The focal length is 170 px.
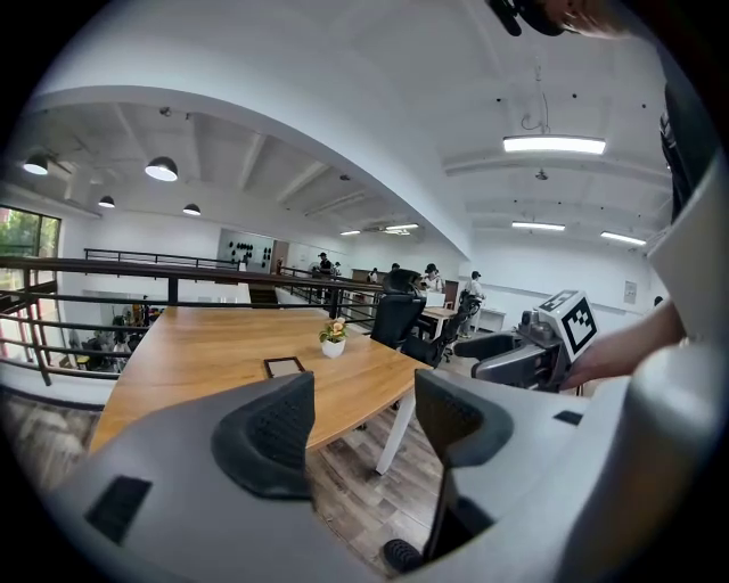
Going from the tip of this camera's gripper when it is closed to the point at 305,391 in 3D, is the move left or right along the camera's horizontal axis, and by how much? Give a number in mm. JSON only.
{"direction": "left", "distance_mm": 39}

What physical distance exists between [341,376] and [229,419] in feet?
1.768

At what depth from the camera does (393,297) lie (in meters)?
0.984

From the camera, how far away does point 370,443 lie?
96.0cm

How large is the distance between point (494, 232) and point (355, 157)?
15.602 ft

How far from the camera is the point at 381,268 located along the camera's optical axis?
19.127 ft

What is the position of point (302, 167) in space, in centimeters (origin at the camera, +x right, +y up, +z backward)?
(-148.1, 289.7, -345.0)

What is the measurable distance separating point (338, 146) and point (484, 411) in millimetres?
1849

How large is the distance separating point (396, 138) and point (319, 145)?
127.2cm

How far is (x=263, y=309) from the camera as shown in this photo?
3.460 feet

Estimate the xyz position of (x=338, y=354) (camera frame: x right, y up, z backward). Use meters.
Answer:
(-0.102, -0.257, -0.647)

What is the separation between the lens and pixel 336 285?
1589 mm

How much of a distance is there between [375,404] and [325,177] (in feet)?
15.162

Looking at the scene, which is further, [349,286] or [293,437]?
[349,286]

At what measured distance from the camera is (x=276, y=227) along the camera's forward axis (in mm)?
5346

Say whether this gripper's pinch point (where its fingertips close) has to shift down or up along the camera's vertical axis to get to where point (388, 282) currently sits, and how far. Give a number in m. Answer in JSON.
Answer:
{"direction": "up", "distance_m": 0.096}

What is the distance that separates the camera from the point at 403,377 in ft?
1.874

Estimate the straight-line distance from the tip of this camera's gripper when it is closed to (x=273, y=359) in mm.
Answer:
537

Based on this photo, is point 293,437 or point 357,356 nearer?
point 293,437

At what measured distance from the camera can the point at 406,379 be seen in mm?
558

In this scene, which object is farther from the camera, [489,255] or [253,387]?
[489,255]

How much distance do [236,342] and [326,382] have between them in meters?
0.400

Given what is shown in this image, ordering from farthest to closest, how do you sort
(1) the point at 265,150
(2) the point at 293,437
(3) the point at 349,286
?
(1) the point at 265,150 → (3) the point at 349,286 → (2) the point at 293,437

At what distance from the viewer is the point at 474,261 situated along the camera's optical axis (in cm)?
455.3

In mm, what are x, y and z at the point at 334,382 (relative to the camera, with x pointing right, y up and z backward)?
(-93, -282, -482)

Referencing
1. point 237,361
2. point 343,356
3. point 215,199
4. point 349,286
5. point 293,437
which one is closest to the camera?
point 293,437

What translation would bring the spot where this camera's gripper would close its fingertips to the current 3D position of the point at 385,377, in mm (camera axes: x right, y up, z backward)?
(64, -253, -446)
